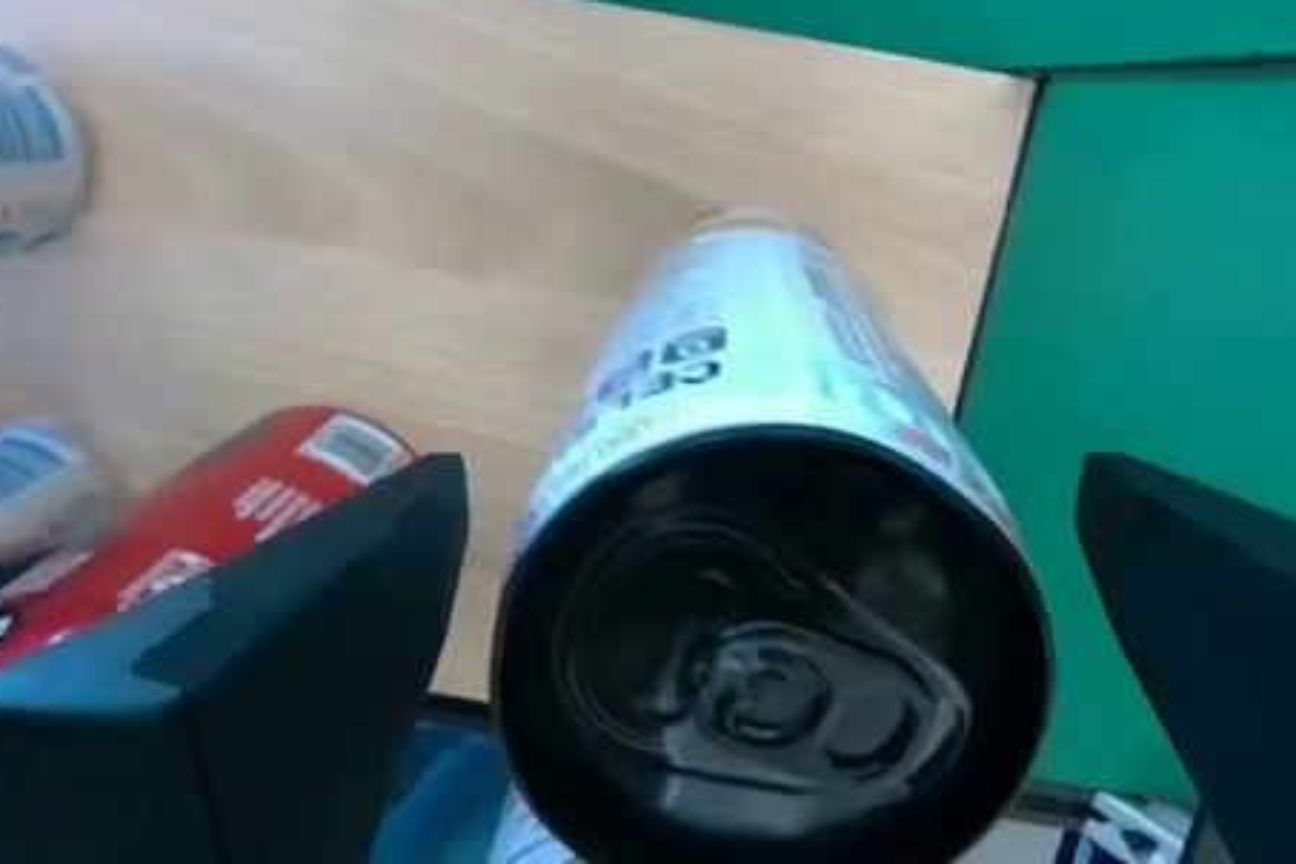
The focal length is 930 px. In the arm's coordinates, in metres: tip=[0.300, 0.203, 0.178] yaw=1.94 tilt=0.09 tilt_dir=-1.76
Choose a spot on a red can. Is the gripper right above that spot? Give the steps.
Red can: pixel (230, 522)
Where the gripper would land: (790, 271)
Offset right in the image ≈ -0.105 m
Offset up in the image ≈ -0.034 m
Image right, in the arm's axes = (cos(yaw), sin(yaw)) = (cos(1.94), sin(1.94)) = (-0.361, 0.933)
Image up, in the arm's axes = (-sin(yaw), cos(yaw)) = (-0.933, -0.361)
Move = offset right × image right + offset up × image up = -0.105 × (-0.361, 0.933) + (-0.034) × (-0.933, -0.361) = (0.070, -0.086) m
Goal = tip + move = (0.300, 0.203) + (0.070, -0.086) = (0.370, 0.117) m
Length of the move = √(0.070² + (-0.086)²) = 0.111 m
Lined up (within 0.02 m)? 0.111 ≥ 0.02, so no
